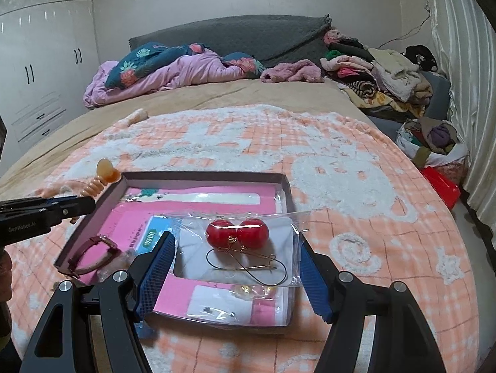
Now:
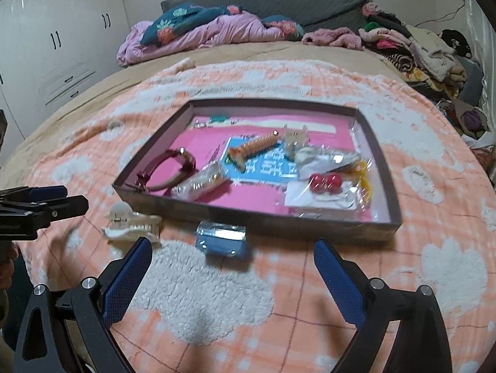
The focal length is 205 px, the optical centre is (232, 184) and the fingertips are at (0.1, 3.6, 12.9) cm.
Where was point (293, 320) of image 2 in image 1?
out of view
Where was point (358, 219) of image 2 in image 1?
[255, 313]
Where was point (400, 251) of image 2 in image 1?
[302, 340]
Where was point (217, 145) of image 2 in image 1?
[140, 225]
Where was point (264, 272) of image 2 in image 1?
[165, 349]
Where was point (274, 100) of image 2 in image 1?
[197, 172]
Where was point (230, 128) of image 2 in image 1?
[155, 203]
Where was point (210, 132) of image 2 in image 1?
[138, 208]
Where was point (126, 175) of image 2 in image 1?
[64, 257]
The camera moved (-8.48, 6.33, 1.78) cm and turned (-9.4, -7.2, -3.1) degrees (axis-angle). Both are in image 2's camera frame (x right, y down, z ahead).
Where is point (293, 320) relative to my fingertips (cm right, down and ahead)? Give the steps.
Same point in image 1: out of view, so can't triangulate
Depth ≈ 13.2 cm
Right of the camera ≈ 4.9 cm
Down from the camera ≈ 11.0 cm
From the fingertips = (right, down, depth) − fingertips = (4.9, 11.0, 13.2) − (0.1, 3.6, 12.9) = (4.8, 7.4, 0.3) cm
Is that point where the fingertips would close? no
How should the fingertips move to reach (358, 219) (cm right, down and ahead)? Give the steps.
Same point in image 1: (255, 313)
Lens distortion: too large to triangulate
Depth ≈ 17.0 cm
Right of the camera ≈ 12.3 cm
Down from the camera ≈ 3.5 cm
From the fingertips = (right, down, depth) − fingertips = (12.3, 3.5, 17.0) − (0.1, 3.6, 12.9) = (12.2, -0.1, 4.1) cm
Is that point where the fingertips would close? no
